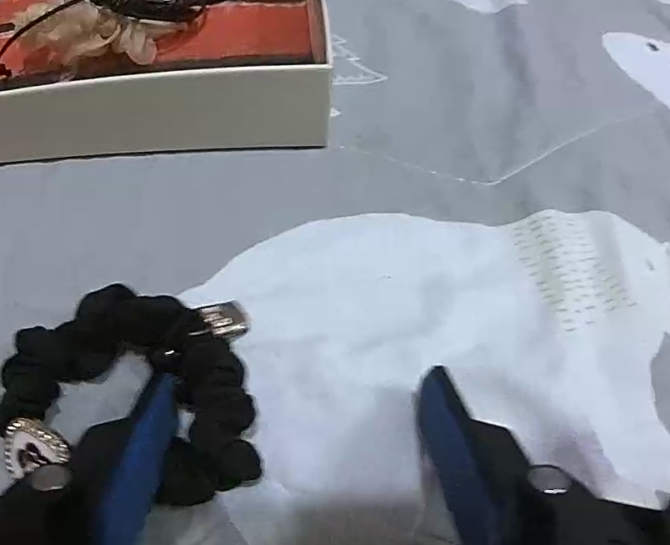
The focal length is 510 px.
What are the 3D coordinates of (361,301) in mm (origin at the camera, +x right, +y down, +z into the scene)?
(8, 8, 148)

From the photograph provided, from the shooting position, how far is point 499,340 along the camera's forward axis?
14.1cm

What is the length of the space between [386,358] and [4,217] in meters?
0.142

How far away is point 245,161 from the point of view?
0.182 metres

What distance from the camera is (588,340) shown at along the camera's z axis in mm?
140

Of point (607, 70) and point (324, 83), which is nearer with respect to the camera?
point (324, 83)

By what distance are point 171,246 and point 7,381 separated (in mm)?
67

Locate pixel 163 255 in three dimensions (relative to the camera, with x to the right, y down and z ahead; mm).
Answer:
(-53, -5, 155)

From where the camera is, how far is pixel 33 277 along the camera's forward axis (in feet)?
0.479

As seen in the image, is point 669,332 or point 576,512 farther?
point 669,332

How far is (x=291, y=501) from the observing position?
0.113 m

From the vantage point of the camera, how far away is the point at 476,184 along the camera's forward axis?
0.179 metres

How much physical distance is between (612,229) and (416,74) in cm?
11.2

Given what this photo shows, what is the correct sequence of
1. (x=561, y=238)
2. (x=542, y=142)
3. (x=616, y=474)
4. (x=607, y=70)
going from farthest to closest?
(x=607, y=70)
(x=542, y=142)
(x=561, y=238)
(x=616, y=474)

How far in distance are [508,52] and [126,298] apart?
0.219m

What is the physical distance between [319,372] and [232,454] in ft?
0.113

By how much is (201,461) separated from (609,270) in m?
0.137

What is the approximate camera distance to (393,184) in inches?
7.01

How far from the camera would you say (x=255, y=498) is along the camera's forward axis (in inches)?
4.44

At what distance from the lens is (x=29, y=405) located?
112mm

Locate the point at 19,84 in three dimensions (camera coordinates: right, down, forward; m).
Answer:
(-0.157, -0.093, 0.210)

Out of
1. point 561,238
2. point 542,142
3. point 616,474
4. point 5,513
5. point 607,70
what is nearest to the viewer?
point 5,513

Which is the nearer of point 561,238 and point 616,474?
point 616,474
